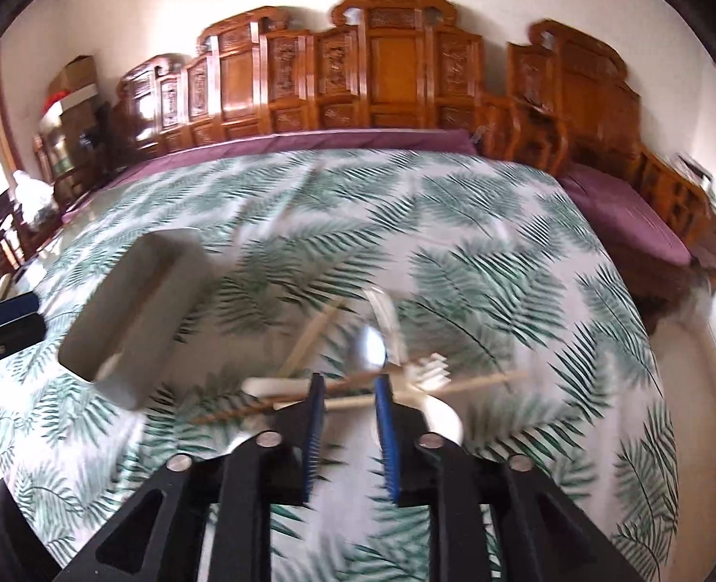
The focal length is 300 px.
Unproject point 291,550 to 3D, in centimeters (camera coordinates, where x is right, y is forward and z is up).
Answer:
(-4.2, 13.1, -16.4)

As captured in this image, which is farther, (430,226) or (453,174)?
(453,174)

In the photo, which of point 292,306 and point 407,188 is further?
point 407,188

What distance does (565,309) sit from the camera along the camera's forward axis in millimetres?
257

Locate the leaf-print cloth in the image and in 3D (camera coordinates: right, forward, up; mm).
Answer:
(495, 256), at (159, 316, 42)

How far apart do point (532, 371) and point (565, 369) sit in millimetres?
37

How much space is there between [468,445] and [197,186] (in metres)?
0.630

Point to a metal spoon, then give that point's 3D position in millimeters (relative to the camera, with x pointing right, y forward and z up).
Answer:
(370, 347), at (10, 225, -44)

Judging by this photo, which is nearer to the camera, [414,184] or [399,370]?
[399,370]

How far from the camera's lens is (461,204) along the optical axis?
1.304 ft

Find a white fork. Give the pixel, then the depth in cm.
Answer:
(430, 367), 20.6 cm

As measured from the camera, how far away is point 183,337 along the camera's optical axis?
0.256 metres

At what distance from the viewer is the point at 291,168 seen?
0.519 metres

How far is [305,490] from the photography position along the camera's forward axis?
6.0 cm

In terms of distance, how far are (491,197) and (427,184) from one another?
0.103 m

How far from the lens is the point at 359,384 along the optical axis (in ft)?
0.705

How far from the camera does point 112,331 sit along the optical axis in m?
0.264

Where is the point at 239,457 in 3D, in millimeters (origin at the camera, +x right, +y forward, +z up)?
(-32, 66, -44)

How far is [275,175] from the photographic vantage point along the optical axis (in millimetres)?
507

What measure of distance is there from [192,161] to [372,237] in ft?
3.674
